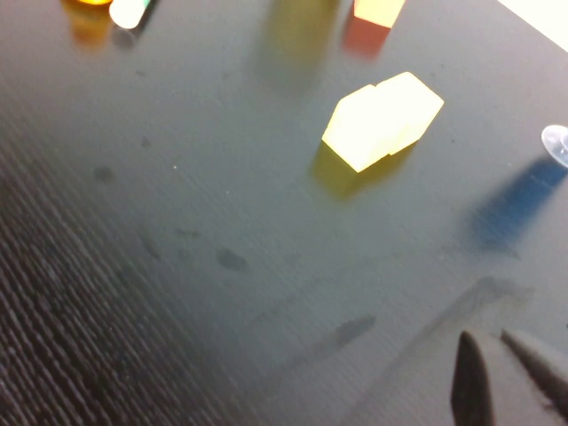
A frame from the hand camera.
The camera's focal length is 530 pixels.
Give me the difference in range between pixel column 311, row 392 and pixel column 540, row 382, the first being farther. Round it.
18 centimetres.
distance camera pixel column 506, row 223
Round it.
About 39 centimetres from the camera.
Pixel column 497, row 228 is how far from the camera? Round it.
I'd say 39 centimetres.
